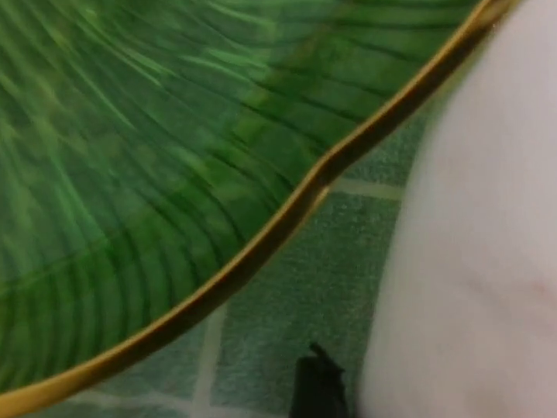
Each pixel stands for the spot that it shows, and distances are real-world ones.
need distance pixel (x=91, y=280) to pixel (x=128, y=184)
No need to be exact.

2 cm.

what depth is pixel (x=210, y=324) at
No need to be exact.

14 cm.

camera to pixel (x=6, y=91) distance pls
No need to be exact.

14 cm.

